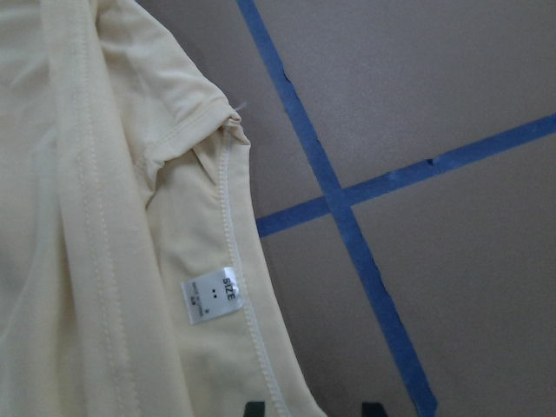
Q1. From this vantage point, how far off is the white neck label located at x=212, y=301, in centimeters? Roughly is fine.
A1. ~18cm

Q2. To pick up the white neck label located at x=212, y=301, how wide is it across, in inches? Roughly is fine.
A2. ~1in

